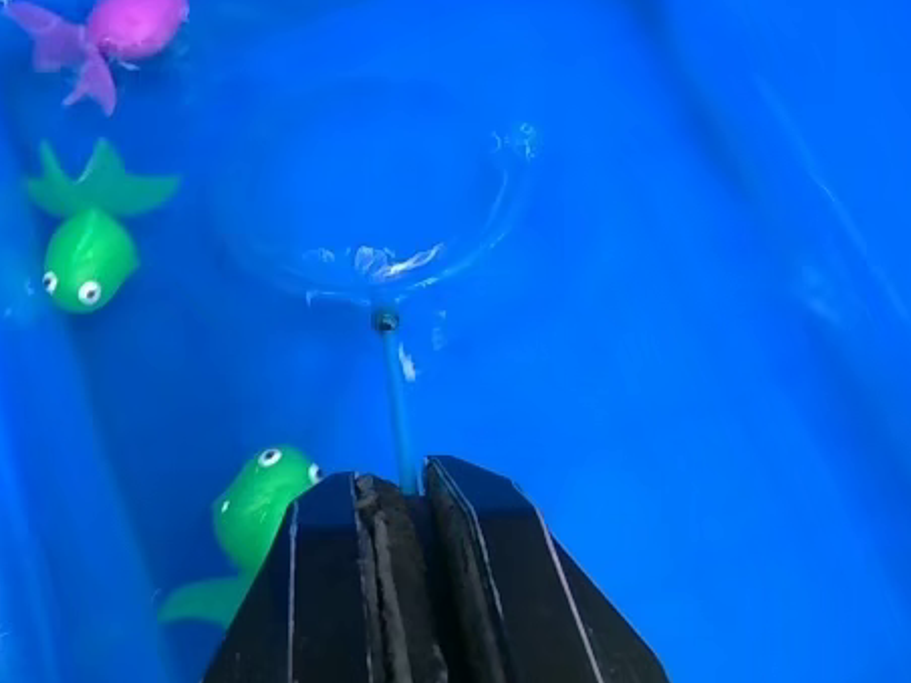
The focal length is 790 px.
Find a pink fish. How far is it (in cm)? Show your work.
Position in the image: (119, 27)
Endpoints: (95, 4), (110, 114)
Size in the image = √((110 − 95)² + (114 − 4)²) = 111 px
True size ≈ 2.7 cm
Distance = focal length × true size / size in the image = 790 × 2.7 / 111 = 19.2 cm
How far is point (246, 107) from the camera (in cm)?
18.6
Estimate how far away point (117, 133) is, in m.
0.183
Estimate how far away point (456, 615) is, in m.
0.068
